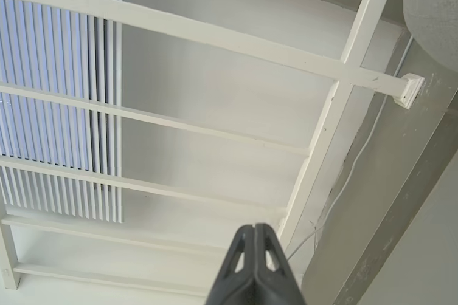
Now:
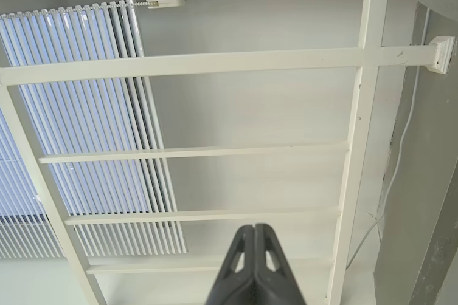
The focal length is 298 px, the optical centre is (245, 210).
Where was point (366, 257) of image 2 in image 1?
[298, 261]
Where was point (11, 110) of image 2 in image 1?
out of view
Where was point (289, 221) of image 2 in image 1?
[235, 212]
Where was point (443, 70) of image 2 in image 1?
[407, 105]
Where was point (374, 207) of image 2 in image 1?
[315, 216]
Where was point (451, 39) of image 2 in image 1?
[421, 79]
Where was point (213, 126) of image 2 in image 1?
[180, 98]
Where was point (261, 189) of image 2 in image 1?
[214, 175]
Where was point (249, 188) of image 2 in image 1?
[202, 170]
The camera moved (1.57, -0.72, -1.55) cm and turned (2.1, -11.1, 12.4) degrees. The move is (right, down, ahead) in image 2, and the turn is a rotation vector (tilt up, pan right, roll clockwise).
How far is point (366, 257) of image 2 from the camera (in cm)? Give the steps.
Match in image 1: (298, 261)
Lens distortion: small
With the camera's turn undone = (298, 261) rotated by (-2.1, 11.1, -12.4) degrees = (373, 256)
Shift in x = 373 - 366 = 7 px, too small to triangulate
Depth by eye ≈ 108.7 cm
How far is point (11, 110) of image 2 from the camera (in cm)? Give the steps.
Match in image 1: out of view, so can't triangulate
Depth by eye ≈ 71.0 cm
